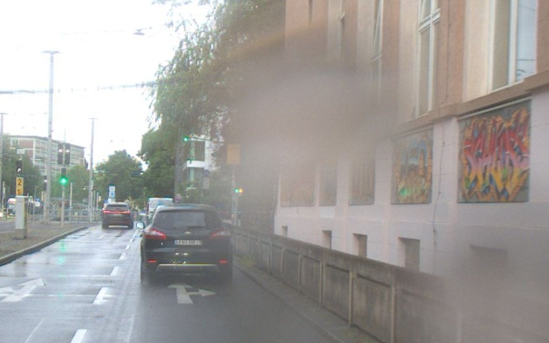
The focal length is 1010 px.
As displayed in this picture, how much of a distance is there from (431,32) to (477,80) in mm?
3842

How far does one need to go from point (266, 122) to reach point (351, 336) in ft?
107

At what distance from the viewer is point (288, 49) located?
3529 cm

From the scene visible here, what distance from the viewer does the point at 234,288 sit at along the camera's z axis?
726 inches

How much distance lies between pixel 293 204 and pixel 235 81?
1265 cm

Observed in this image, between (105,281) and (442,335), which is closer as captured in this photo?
(442,335)

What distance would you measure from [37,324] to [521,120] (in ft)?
21.2

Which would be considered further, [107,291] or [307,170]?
[307,170]

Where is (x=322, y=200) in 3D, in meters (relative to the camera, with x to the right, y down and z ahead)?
(1.29, 0.76, 27.71)

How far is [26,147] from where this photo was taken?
138ft

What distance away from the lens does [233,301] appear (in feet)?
51.3

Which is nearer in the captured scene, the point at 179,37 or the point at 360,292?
the point at 360,292

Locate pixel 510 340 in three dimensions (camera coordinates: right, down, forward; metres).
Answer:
(1.58, 1.09, 6.90)

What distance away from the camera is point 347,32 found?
2445cm

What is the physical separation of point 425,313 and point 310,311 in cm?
469

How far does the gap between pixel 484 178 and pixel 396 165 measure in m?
5.28

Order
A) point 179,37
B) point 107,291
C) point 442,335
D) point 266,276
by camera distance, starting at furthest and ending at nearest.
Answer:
point 179,37 → point 266,276 → point 107,291 → point 442,335

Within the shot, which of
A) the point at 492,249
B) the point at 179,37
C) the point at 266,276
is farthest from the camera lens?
the point at 179,37

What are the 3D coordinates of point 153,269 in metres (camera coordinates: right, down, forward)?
(-2.24, 1.73, 18.55)

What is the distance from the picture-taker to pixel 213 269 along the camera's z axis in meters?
19.0

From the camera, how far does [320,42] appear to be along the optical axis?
2840cm

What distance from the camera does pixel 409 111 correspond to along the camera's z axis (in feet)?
63.5

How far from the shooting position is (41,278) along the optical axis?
19.7m
